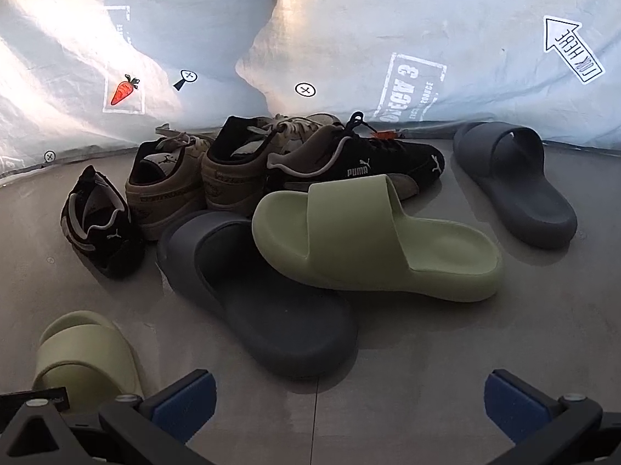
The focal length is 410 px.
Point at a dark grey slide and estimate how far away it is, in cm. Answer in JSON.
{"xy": [502, 156], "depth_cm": 49.9}
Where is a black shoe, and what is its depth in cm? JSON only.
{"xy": [102, 206], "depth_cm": 44.2}
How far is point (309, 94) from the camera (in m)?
0.556
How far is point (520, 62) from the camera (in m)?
0.501
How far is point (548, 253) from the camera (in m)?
0.447
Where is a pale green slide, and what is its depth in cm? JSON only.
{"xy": [346, 235], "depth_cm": 34.3}
